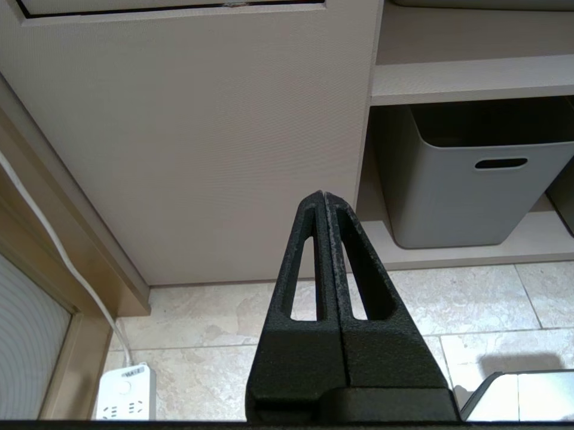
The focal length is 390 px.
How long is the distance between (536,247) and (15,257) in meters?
0.94

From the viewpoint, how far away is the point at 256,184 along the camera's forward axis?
0.58 m

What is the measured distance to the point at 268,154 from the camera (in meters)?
0.54

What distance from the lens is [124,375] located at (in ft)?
2.28

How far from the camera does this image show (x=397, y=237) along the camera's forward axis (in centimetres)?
82.0

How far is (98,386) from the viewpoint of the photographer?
713mm

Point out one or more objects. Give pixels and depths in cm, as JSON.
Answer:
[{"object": "white power strip", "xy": [125, 394], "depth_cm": 67.4}]

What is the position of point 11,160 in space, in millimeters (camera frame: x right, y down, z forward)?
(-325, -65, 461)

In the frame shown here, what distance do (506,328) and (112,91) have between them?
2.576 feet

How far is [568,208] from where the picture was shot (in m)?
0.82

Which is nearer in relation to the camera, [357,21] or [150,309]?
[357,21]

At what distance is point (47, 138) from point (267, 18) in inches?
12.73

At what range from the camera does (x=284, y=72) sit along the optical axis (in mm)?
438

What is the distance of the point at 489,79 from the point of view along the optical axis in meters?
0.50

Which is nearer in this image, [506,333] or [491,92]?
[491,92]

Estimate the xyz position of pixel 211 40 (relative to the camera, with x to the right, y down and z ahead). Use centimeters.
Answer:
(-7.8, -18.0, 40.4)

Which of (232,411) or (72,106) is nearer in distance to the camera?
(72,106)

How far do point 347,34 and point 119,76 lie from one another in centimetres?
25.1
